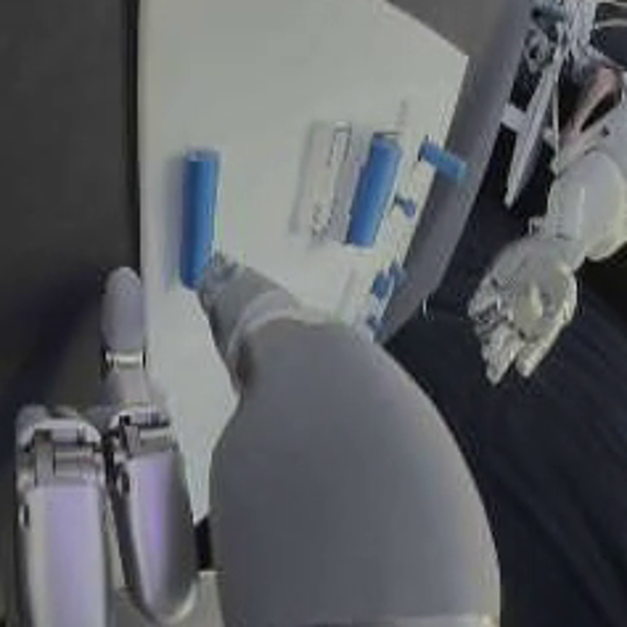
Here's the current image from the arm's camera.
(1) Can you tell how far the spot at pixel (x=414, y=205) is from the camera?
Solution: about 330 millimetres
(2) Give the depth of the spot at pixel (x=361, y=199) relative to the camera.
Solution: about 240 millimetres
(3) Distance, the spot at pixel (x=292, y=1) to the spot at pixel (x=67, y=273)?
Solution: about 143 millimetres
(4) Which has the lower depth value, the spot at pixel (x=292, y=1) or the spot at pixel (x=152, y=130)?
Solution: the spot at pixel (x=152, y=130)
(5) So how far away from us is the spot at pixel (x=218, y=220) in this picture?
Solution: about 172 millimetres
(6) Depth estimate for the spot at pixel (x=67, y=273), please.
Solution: about 113 millimetres
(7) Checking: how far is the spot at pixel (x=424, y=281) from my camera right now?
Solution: about 687 millimetres
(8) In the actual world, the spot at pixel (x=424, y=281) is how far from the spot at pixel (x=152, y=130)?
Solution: about 628 millimetres
